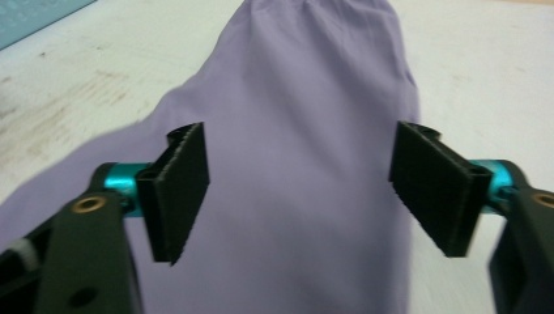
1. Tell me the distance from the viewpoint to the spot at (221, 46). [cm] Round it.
Approx. 27 cm
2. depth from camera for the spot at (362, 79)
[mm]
Approx. 212 mm
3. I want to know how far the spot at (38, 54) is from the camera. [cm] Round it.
Approx. 34 cm
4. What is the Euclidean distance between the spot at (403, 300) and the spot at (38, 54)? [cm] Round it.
Approx. 45 cm
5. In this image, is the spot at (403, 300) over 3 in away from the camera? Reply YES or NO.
YES
